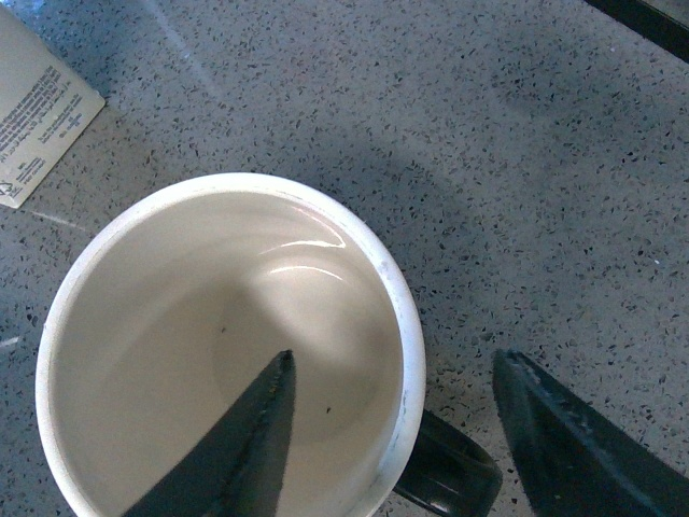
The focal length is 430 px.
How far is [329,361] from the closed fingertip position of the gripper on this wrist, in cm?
8.8

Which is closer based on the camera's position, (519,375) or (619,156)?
(519,375)

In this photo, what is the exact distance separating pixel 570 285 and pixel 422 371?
11.5 cm

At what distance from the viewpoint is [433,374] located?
7.17 inches

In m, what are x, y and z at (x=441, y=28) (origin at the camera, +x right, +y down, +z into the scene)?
(0.049, -0.119, 0.215)

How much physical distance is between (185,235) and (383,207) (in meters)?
0.100

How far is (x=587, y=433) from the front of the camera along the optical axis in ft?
0.232

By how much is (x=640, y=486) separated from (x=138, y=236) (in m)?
0.119

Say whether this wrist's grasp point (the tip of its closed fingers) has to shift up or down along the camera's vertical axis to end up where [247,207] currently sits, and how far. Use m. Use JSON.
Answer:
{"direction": "up", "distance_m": 0.038}

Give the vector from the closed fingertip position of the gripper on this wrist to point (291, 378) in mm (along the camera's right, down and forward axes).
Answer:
(-20, 3, -7)

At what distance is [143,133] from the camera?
0.220 metres

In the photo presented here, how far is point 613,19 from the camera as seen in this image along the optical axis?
0.680ft

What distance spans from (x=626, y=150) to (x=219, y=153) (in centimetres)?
19.2

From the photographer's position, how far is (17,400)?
19.8cm

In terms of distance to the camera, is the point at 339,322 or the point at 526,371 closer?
the point at 526,371

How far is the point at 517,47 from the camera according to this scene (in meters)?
0.209

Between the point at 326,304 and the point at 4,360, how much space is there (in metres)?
0.158

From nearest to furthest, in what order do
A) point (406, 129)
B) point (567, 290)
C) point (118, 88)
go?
point (567, 290), point (406, 129), point (118, 88)

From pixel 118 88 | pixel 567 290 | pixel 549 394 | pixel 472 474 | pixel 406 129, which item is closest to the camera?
pixel 549 394

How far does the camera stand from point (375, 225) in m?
0.197

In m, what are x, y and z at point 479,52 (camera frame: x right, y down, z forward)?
(0.067, -0.105, 0.211)

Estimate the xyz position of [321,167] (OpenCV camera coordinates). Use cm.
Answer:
(-1.1, -4.6, 20.6)

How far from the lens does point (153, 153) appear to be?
0.711 ft

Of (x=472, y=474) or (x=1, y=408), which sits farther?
(x=1, y=408)

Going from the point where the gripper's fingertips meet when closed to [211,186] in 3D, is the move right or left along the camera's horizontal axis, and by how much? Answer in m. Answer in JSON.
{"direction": "left", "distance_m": 0.043}

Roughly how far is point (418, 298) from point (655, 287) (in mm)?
100

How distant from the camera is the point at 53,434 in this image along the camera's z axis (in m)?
0.103
